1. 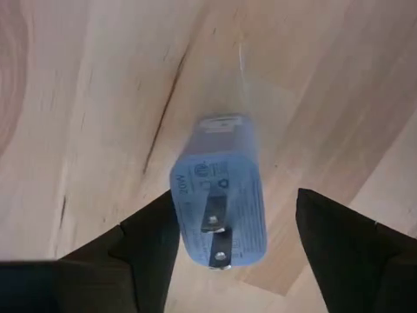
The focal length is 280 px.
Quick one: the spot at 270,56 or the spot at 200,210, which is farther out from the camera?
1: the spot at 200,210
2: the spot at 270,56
2: the spot at 270,56
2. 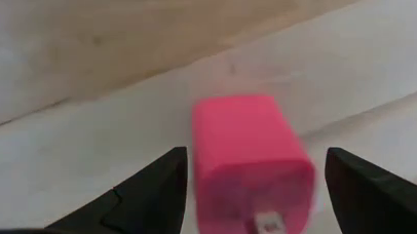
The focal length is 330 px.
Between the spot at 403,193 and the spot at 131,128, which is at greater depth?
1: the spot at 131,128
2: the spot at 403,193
1: the spot at 131,128
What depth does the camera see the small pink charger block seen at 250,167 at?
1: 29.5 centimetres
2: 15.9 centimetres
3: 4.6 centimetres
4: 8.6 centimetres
4: 8.6 centimetres
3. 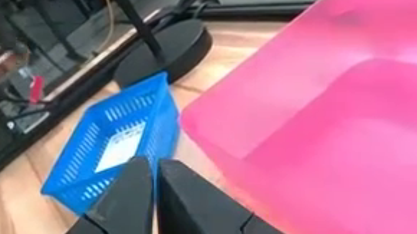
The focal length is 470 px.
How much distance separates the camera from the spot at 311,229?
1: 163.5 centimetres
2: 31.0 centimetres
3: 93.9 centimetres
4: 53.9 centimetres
2: 31.0 centimetres
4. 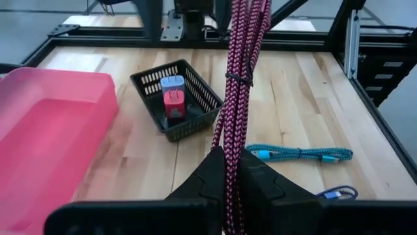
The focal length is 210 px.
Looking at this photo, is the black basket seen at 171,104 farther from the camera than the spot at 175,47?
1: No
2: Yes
1: No
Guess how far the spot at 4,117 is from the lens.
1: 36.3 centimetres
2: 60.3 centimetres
1: 36.3 centimetres
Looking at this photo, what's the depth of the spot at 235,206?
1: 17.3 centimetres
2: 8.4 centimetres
2: 8.4 centimetres
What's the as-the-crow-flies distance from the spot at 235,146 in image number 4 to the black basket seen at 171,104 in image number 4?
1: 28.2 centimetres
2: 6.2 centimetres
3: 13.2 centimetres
1: 28.2 centimetres
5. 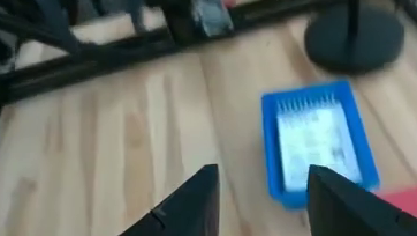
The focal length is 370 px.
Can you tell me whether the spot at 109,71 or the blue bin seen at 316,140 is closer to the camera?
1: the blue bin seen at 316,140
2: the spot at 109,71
1: the blue bin seen at 316,140
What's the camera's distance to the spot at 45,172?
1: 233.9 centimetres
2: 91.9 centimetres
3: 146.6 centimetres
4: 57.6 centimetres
4: 57.6 centimetres
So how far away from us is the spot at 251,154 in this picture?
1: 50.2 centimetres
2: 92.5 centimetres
1: 50.2 centimetres
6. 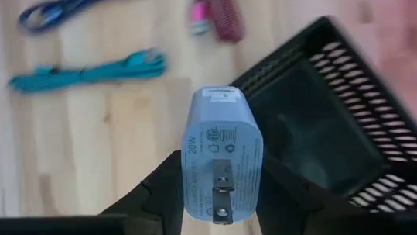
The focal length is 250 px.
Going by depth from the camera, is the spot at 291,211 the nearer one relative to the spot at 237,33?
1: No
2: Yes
2: Yes
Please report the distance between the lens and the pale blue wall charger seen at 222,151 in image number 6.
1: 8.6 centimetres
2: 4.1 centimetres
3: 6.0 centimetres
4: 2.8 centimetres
1: 8.6 centimetres
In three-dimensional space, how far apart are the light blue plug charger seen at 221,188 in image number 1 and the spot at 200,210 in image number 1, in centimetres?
1.0 centimetres
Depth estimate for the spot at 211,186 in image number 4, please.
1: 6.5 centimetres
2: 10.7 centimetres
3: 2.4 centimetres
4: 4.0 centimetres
1: 6.5 centimetres
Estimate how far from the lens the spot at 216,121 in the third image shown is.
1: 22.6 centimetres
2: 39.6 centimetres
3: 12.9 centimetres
2: 39.6 centimetres
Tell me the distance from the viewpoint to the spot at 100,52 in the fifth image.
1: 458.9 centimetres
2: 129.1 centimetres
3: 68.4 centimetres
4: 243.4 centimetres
3: 68.4 centimetres
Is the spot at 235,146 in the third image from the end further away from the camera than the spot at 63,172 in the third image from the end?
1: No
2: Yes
1: No
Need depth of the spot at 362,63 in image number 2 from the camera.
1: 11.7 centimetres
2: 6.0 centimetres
1: 11.7 centimetres
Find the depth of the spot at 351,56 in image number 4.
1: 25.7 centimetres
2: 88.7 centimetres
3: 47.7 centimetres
3: 47.7 centimetres
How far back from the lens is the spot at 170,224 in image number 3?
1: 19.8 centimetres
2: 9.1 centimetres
2: 9.1 centimetres
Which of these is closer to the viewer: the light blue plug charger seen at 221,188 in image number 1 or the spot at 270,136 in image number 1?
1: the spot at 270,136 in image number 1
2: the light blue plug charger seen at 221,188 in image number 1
2: the light blue plug charger seen at 221,188 in image number 1
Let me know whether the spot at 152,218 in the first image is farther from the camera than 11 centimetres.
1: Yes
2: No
2: No
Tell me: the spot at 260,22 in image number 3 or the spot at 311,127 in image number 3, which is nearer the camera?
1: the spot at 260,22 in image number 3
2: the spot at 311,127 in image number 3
2: the spot at 311,127 in image number 3
